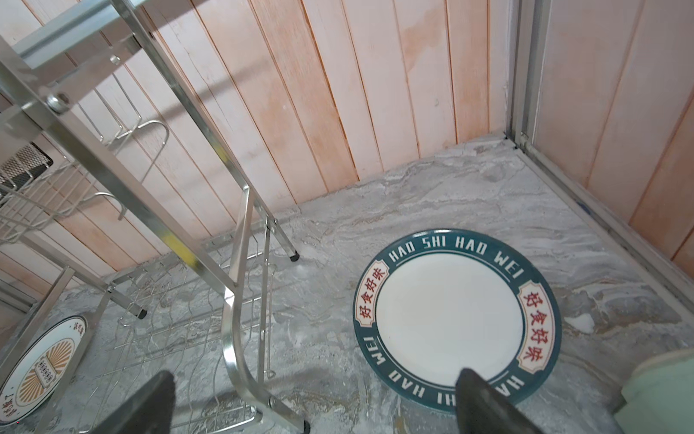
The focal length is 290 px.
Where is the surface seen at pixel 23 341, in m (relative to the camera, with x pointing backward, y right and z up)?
(-0.315, -0.409, -0.148)

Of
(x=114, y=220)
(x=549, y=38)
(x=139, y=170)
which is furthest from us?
(x=114, y=220)

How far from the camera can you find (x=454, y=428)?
271 millimetres

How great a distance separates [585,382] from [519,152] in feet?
1.041

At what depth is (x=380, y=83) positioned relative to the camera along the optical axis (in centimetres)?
47.8

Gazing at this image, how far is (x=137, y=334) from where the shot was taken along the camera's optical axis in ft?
1.514

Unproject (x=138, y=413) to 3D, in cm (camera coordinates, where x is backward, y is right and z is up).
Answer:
(-6.4, -5.1, -4.5)

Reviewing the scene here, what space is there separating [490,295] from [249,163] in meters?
0.431

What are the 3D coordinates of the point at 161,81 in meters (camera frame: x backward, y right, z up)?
(-0.428, -0.295, 0.201)

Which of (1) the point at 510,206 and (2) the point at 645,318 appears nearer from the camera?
(2) the point at 645,318

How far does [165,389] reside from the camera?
0.076 m

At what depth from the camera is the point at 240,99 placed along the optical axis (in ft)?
1.511

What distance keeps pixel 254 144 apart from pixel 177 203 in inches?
8.35

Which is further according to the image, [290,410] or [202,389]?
[202,389]

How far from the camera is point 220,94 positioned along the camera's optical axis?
1.484ft

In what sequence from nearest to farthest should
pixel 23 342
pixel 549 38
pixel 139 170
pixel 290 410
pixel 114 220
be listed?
pixel 290 410 → pixel 23 342 → pixel 549 38 → pixel 139 170 → pixel 114 220

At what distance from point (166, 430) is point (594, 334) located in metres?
0.353

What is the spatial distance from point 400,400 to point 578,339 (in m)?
0.172

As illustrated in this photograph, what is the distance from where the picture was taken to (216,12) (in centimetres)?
38.7

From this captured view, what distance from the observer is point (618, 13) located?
0.336 metres

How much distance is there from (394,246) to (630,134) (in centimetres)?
28.1

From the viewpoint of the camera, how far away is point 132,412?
6.3 centimetres

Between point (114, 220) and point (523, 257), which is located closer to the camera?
point (523, 257)
